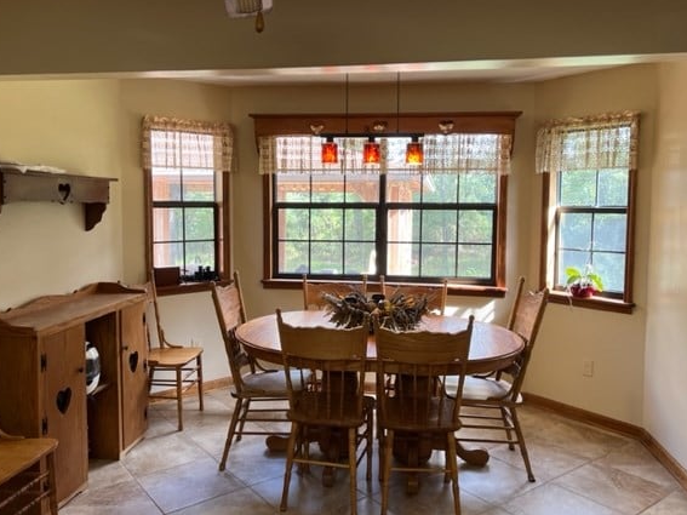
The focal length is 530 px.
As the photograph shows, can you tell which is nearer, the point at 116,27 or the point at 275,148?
the point at 116,27

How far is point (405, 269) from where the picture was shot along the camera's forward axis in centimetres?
438

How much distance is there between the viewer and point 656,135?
11.0 feet

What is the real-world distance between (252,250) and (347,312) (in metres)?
1.67

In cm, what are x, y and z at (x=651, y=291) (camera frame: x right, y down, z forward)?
(194, 21, 341)

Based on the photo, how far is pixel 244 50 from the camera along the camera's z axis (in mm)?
2243

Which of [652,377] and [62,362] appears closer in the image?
[62,362]

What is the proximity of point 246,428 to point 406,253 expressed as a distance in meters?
1.82

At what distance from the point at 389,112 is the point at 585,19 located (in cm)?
216

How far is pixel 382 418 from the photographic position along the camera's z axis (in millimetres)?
2597

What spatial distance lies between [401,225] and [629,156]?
65.9 inches

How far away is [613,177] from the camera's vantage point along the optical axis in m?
3.65

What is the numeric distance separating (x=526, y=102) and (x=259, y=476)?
10.5 ft

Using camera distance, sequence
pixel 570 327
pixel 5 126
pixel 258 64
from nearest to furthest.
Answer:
1. pixel 258 64
2. pixel 5 126
3. pixel 570 327

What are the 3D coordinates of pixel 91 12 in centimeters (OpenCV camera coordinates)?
(-109, -106, 226)

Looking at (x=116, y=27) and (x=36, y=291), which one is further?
(x=36, y=291)

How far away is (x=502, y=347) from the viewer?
9.21ft

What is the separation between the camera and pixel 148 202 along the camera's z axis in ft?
12.7

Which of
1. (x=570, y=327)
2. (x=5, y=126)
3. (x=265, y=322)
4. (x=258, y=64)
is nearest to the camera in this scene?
(x=258, y=64)

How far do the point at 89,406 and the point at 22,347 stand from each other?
882 mm

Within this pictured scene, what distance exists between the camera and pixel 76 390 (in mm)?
2714

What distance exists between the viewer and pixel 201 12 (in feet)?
7.35

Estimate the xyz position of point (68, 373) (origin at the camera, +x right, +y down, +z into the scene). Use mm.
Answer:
(-1369, 578, 2633)
